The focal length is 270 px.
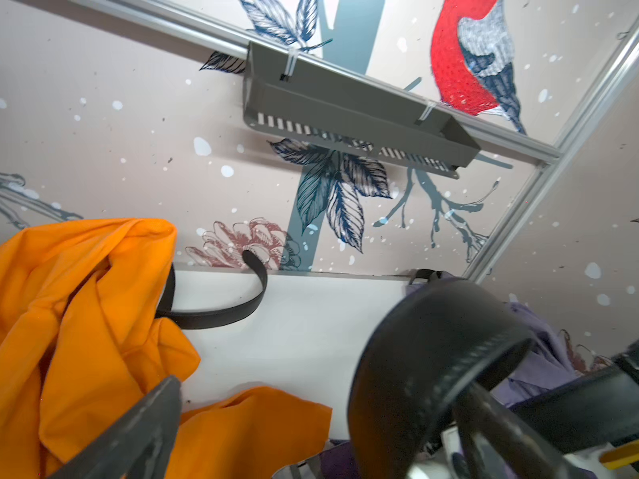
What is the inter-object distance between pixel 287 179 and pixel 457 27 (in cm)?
42.9

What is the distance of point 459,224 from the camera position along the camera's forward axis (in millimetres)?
801

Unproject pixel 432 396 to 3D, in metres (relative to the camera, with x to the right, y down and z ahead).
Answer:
(0.041, 0.053, 0.100)

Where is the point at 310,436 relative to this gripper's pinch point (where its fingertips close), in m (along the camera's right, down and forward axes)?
(-0.011, 0.211, 0.287)

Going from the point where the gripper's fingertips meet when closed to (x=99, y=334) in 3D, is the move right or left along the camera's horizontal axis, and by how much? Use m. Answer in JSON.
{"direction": "left", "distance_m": 0.221}

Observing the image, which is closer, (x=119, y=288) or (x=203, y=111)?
(x=119, y=288)

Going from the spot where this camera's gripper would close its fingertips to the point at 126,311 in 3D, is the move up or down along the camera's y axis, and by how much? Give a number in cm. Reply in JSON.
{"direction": "down", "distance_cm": 2.6}

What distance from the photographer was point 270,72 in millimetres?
419

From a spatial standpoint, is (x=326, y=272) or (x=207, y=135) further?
(x=326, y=272)

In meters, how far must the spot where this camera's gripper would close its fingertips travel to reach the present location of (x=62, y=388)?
0.288

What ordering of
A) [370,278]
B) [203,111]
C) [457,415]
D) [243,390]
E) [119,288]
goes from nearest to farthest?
[457,415]
[119,288]
[243,390]
[203,111]
[370,278]

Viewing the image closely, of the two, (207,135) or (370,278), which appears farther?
(370,278)

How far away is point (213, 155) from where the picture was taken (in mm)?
511

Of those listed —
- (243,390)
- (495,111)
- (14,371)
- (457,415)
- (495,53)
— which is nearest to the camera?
(457,415)

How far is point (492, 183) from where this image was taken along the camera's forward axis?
2.448 ft

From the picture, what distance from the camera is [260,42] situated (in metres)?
0.393

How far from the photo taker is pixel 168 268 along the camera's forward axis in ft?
1.164

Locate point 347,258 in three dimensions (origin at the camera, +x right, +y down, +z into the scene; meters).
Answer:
(0.078, 0.048, 0.750)

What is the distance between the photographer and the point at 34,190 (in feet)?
1.483

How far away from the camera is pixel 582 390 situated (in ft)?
0.684

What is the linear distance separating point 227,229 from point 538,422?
56.0 centimetres

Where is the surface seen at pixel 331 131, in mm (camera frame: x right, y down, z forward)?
(17, -146, 385)

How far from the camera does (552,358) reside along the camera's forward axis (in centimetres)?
56.2

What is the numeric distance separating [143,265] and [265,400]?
244 millimetres

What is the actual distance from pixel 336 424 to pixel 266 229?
38.8cm

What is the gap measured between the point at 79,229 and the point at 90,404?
0.212 metres

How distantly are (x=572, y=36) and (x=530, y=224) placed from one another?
1.389 ft
